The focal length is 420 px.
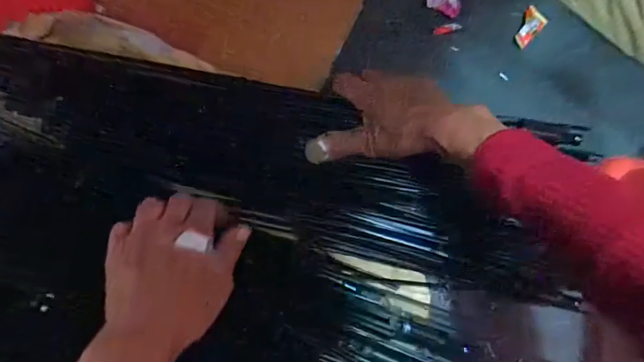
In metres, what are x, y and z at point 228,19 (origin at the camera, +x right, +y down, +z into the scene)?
(-0.116, -0.203, 0.544)

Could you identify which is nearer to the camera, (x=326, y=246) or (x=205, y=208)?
(x=205, y=208)

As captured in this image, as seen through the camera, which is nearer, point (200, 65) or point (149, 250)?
point (149, 250)

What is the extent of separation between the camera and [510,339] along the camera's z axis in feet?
1.516

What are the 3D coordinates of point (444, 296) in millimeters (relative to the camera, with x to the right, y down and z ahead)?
(130, 123, 434)

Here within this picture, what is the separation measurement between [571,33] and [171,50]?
0.465m

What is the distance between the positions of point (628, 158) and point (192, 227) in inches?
17.81

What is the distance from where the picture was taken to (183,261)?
32.0 cm

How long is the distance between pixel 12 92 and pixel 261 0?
0.936 feet

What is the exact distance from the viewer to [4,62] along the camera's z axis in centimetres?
42.1

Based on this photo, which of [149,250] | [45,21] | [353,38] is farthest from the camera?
[353,38]

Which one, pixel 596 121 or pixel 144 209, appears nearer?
pixel 144 209

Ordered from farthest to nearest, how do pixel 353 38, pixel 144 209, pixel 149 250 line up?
pixel 353 38
pixel 144 209
pixel 149 250

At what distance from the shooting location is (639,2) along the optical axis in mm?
414

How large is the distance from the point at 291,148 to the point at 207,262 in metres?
0.168

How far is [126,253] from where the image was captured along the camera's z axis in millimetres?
328

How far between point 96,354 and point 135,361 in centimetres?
2.4

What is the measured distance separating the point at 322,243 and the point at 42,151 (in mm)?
291

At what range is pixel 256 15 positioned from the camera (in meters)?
0.544

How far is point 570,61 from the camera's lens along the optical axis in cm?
48.3

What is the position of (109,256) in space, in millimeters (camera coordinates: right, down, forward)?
(-162, 58, 336)

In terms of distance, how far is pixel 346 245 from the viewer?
1.481ft

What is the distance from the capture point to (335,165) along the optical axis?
1.489 feet
